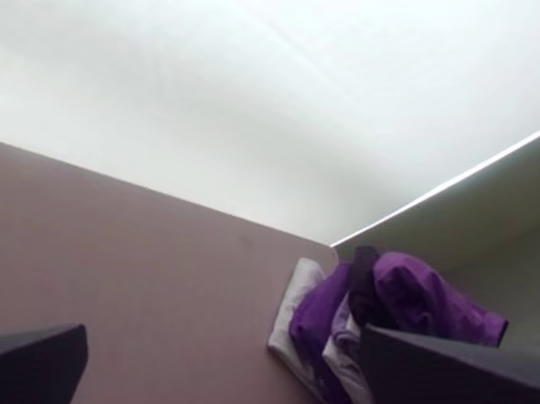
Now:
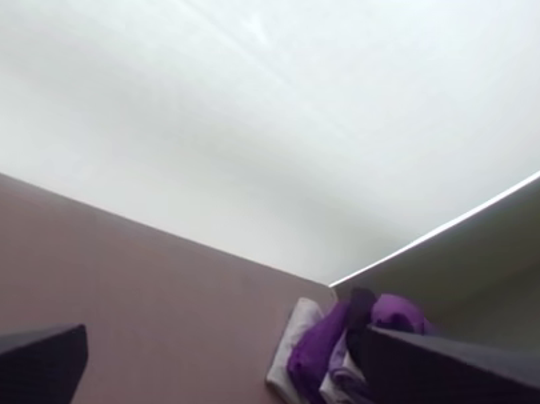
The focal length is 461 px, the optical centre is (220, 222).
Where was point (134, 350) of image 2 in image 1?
[131, 318]
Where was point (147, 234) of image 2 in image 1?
[142, 197]
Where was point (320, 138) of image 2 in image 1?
[318, 95]
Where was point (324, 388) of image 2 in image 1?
[327, 353]
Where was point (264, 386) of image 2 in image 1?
[266, 350]
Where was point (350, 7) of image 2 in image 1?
out of view
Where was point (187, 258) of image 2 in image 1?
[184, 221]
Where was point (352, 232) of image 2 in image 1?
[353, 192]
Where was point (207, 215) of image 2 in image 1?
[204, 177]
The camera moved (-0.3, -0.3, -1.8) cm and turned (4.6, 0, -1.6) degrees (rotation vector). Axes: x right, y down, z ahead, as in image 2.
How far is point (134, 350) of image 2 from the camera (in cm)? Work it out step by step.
Match in image 1: (131, 318)
Lens distortion: small
Corrected for the turn = (131, 318) rotated by (-4.6, 0, 1.6) degrees = (126, 355)
Disparity in x = 126 - 134 = -8 px, too small to triangulate
Depth by eye ≈ 49.5 cm
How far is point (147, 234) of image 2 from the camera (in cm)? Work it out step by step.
Match in image 1: (142, 197)
Lens distortion: small
Corrected for the turn = (142, 197) rotated by (-4.6, 0, 1.6) degrees = (142, 232)
Disparity in x = 142 - 147 = -5 px, too small to triangulate
Depth by eye ≈ 60.9 cm
